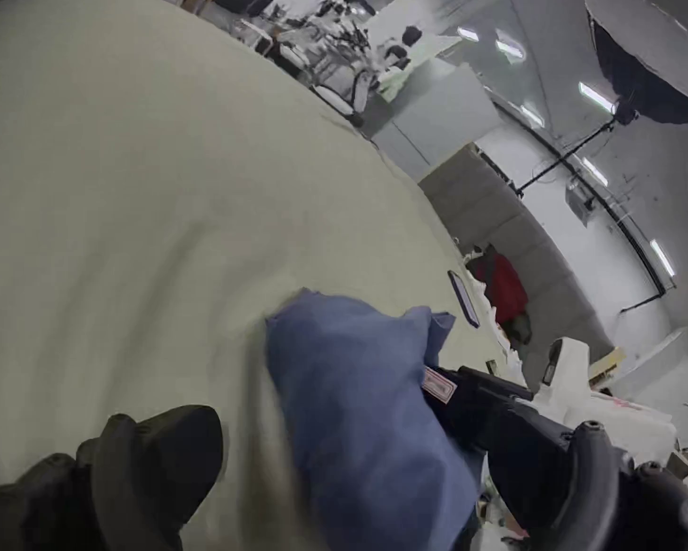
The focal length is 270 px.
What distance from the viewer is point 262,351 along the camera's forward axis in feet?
0.49

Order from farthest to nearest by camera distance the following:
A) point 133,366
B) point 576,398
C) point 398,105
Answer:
point 398,105 > point 576,398 > point 133,366

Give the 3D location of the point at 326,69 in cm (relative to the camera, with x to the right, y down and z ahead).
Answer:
(-27.0, -282.9, 298.8)

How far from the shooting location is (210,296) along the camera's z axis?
0.15 meters

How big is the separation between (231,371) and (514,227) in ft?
3.55

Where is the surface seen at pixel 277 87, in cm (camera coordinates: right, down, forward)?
(-16.3, -44.9, 52.9)

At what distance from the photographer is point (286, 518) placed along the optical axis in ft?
0.31

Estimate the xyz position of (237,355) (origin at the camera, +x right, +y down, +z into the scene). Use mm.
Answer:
(-59, 43, 137)

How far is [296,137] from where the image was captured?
41.0cm

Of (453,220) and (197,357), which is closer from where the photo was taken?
(197,357)

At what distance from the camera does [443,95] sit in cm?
251.7

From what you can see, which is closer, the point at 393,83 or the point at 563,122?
the point at 393,83

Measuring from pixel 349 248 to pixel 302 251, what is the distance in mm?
86

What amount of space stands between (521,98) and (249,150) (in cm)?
890.0

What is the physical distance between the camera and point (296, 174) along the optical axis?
0.32 metres

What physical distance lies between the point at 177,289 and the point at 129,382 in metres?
0.06

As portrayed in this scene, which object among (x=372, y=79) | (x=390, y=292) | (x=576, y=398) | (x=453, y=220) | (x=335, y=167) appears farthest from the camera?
(x=372, y=79)

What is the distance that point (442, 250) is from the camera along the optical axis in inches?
30.67

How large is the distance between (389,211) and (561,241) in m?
6.65

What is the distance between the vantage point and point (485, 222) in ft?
3.23

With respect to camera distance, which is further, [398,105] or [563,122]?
[563,122]

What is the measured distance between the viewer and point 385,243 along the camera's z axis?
42.2 cm

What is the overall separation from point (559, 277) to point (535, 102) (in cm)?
840.7
